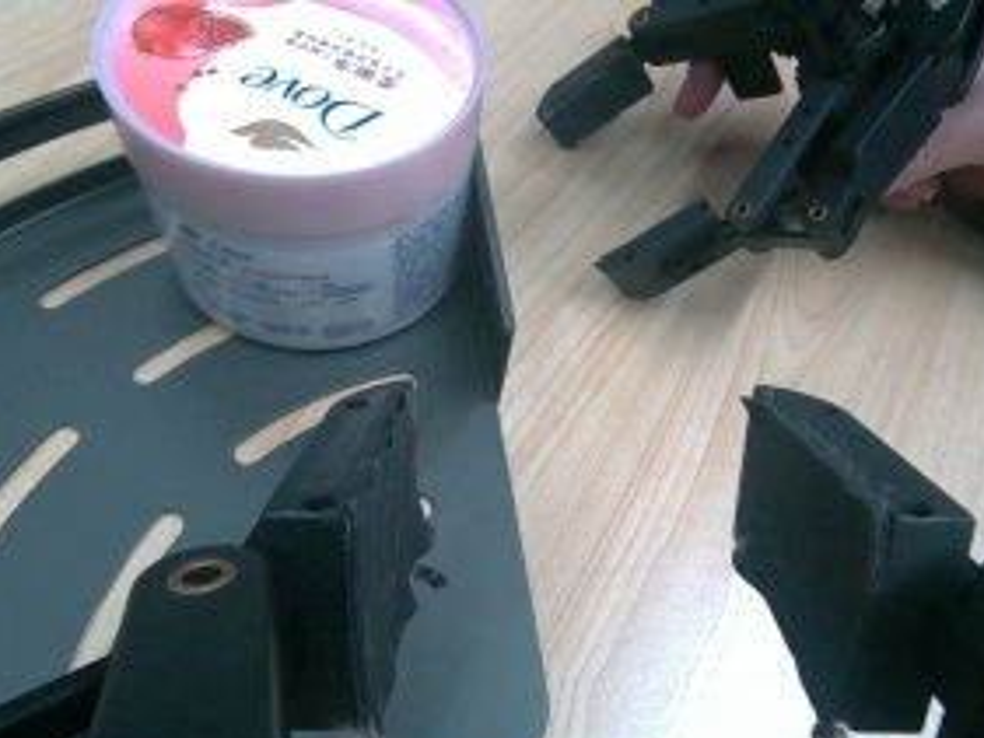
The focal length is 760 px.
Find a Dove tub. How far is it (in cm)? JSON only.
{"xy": [295, 103], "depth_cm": 18.1}
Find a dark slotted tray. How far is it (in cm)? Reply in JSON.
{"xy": [43, 396], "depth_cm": 21.1}
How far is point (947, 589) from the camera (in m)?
0.07
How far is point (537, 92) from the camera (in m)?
0.31
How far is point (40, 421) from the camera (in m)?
0.21
